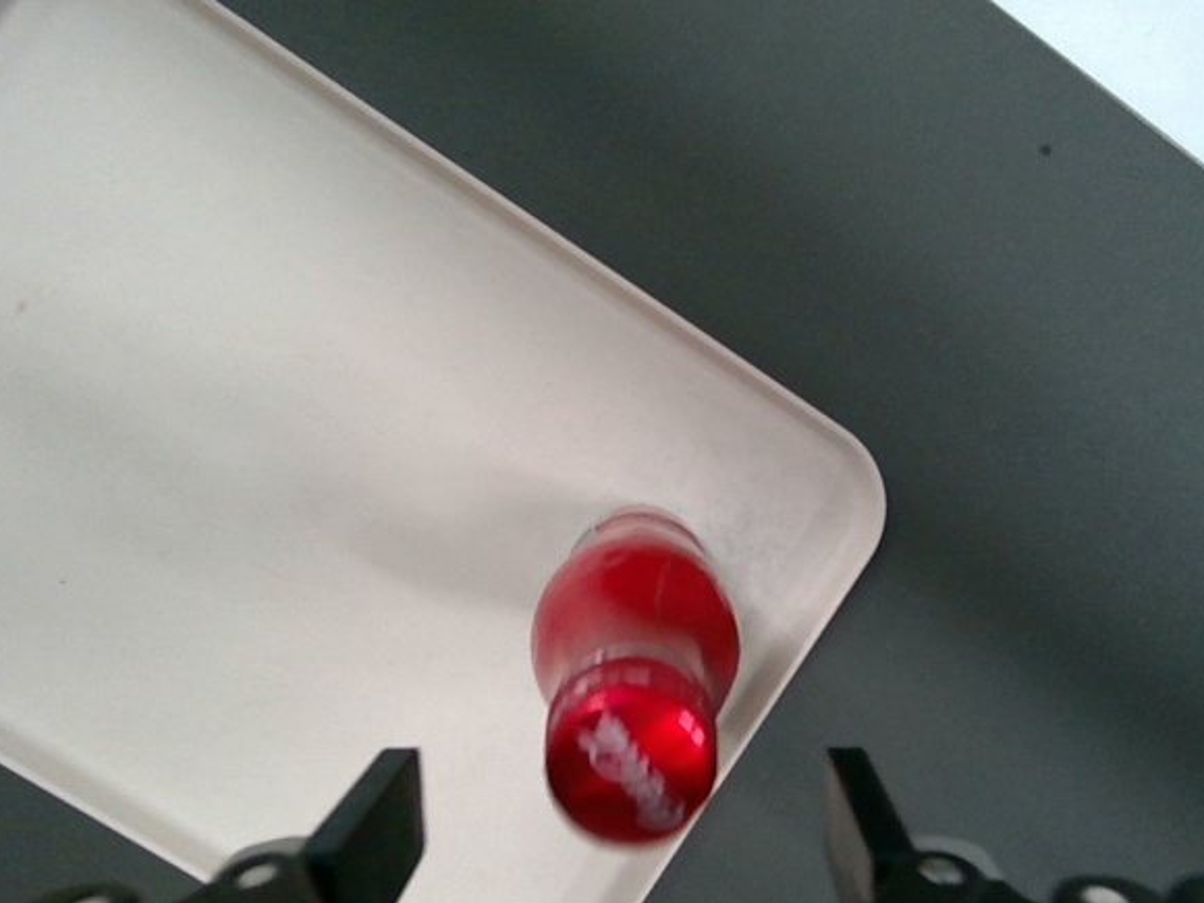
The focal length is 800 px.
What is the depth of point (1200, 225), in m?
0.320
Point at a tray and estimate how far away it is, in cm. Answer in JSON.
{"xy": [318, 403], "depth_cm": 29.5}
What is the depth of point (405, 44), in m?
0.293
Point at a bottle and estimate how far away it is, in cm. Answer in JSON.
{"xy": [638, 644], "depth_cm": 16.6}
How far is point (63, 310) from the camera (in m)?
0.287
